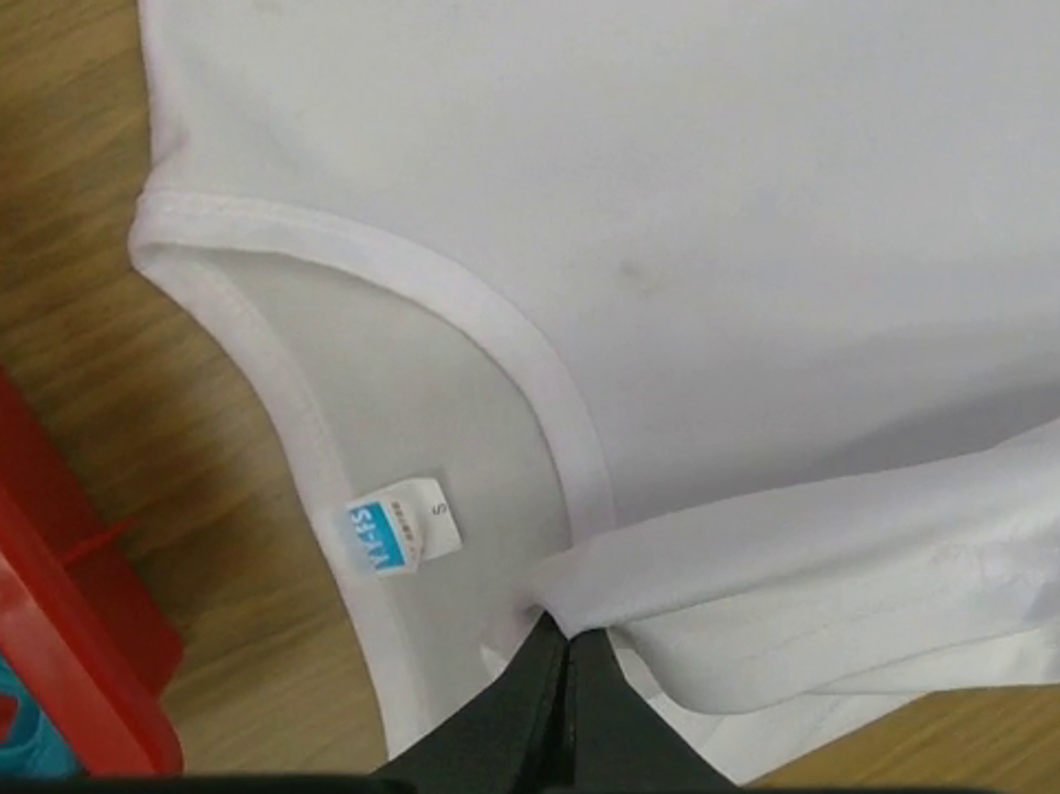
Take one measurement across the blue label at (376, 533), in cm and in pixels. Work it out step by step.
True size ~ 2.0 cm
Edges: (363, 506), (394, 569)
Size in pixels = sqrt((394 - 363)**2 + (569 - 506)**2) = 70 px
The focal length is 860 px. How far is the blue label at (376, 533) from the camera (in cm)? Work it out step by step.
Depth = focal length * true size / size in pixels = 860 * 2.0 / 70 = 24.6 cm
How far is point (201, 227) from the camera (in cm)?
22.4
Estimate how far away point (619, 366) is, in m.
0.25
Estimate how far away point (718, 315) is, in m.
0.25
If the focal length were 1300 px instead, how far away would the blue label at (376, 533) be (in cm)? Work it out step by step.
Depth = focal length * true size / size in pixels = 1300 * 2.0 / 70 = 37.1 cm
